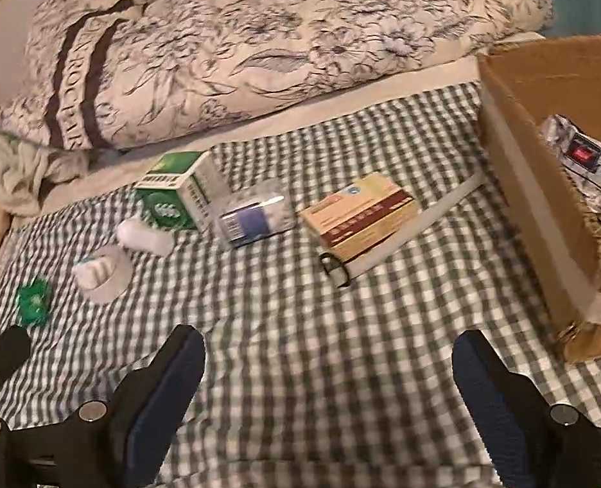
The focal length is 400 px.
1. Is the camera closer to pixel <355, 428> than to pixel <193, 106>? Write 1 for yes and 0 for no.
1
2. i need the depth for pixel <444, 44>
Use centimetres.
61.5 cm.
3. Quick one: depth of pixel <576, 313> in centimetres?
20.4 cm.
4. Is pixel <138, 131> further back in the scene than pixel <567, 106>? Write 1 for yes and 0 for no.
1
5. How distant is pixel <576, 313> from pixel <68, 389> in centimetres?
48.4 cm.
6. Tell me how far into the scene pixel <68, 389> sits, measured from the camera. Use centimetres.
37.2 cm.
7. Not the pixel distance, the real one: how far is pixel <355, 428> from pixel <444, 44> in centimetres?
64.1 cm.
